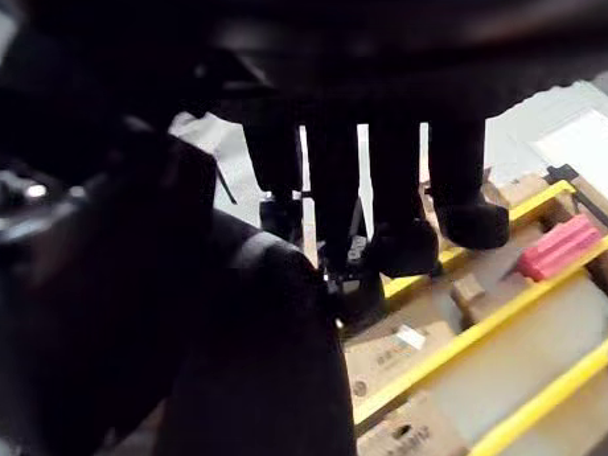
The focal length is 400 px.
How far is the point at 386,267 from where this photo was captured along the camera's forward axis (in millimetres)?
109

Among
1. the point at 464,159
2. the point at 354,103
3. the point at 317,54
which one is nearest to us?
the point at 317,54

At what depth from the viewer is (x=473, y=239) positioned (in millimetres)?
117

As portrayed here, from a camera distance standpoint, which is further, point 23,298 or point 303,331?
point 303,331

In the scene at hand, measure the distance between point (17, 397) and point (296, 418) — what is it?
0.045 meters

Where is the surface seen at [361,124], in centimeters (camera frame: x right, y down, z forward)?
(1.4, -2.5, 9.5)

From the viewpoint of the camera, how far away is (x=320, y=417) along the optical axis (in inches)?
3.18

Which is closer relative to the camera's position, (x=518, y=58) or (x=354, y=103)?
(x=518, y=58)

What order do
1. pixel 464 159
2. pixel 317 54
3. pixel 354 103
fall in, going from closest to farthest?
pixel 317 54
pixel 354 103
pixel 464 159

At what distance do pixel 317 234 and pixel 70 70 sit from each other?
67mm

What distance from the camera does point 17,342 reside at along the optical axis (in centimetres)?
6.1

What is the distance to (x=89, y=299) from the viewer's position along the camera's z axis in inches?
2.47

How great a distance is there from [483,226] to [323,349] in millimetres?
61

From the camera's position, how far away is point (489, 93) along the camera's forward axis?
0.204ft

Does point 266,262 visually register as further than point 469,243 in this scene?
No

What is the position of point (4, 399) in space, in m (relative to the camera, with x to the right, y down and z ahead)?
(-0.046, 0.026, 0.066)

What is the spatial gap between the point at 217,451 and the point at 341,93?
6.3 centimetres

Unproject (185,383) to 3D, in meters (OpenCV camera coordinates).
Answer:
(-0.021, 0.028, 0.076)

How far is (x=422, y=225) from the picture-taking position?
0.110 m

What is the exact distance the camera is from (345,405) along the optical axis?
0.086 m

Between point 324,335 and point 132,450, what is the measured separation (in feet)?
0.132

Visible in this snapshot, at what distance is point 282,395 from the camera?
7.9 cm
